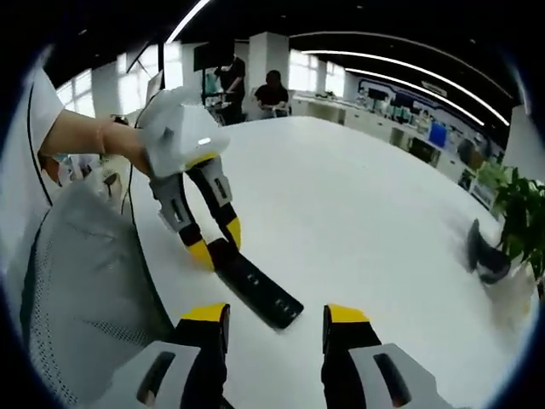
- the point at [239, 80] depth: 166.9cm
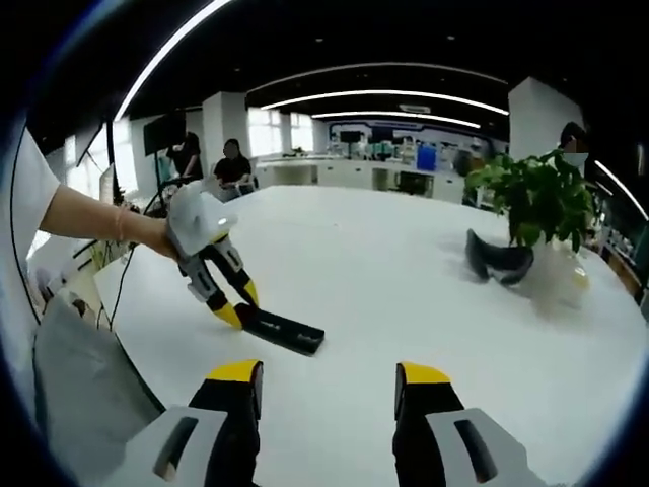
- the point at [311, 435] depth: 15.8cm
